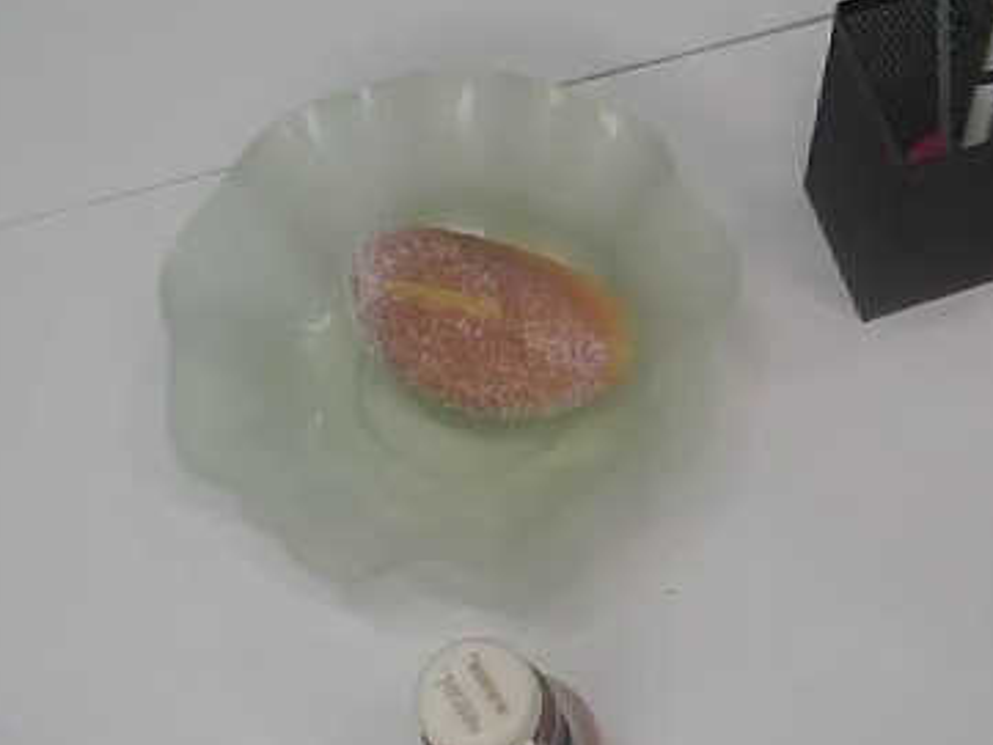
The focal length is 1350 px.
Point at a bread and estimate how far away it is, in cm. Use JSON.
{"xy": [485, 323], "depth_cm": 49.7}
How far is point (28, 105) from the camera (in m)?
0.607
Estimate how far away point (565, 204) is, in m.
0.557
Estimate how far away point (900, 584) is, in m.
0.524
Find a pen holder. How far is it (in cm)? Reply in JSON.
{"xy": [925, 232], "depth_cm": 50.2}
